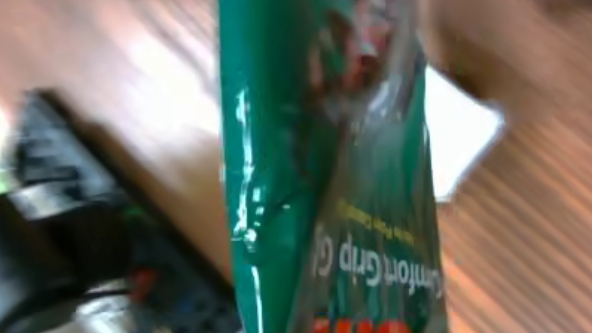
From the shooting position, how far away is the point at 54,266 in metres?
0.237

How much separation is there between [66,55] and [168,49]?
0.105m

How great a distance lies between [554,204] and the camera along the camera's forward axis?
0.873ft

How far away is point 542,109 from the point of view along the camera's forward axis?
261 mm

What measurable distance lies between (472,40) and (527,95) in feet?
0.134

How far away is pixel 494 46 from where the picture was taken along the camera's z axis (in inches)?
10.42

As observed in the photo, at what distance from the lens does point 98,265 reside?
28.6 cm

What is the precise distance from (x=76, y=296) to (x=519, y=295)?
0.255 meters

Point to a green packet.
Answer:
[326,155]

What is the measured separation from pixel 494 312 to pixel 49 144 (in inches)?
13.45

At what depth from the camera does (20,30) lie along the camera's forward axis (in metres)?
0.405

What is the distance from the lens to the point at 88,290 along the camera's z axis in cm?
28.2

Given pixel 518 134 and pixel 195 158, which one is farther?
pixel 195 158

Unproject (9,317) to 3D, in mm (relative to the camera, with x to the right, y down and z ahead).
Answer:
(-142, 74, 224)

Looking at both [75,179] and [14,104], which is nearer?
[75,179]

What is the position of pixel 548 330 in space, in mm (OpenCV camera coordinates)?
(143, 94, 278)

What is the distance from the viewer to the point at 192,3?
33.2 centimetres

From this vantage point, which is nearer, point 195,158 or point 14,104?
point 195,158
